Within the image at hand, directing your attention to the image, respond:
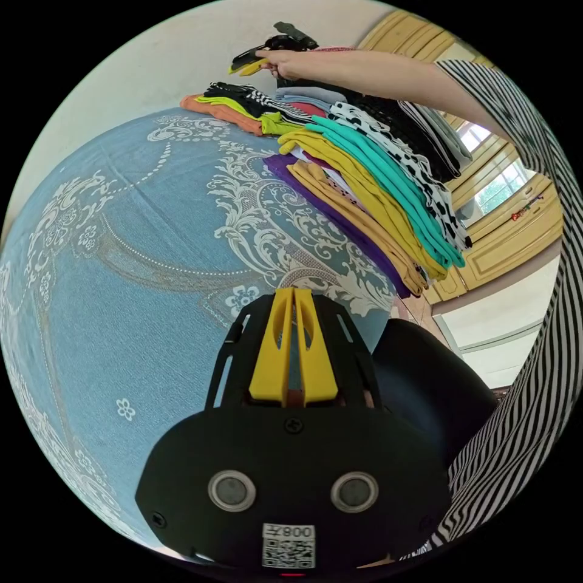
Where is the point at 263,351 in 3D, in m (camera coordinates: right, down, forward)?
(-0.015, 0.025, 0.078)

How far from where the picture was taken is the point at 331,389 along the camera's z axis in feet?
0.21

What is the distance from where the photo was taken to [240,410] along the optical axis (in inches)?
2.00

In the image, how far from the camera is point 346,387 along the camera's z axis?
64 millimetres

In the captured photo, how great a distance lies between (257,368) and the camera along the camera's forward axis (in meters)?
0.07

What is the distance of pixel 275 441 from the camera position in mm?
43

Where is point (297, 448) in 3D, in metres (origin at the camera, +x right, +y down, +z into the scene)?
(0.001, 0.047, 0.041)

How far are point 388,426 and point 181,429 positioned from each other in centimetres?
7.4

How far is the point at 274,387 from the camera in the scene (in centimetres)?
6.4

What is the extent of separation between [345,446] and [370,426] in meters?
0.01

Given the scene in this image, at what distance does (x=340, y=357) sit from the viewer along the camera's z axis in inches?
3.00

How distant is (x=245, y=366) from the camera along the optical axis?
0.07 meters

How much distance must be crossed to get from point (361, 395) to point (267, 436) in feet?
0.13

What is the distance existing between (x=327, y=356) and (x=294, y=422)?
0.114ft

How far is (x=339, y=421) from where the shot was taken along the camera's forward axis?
0.05 meters

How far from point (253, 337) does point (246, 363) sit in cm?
1.5

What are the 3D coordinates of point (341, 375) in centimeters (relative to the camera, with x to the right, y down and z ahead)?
(2.1, 3.4, 6.9)

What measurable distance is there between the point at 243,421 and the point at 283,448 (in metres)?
0.02
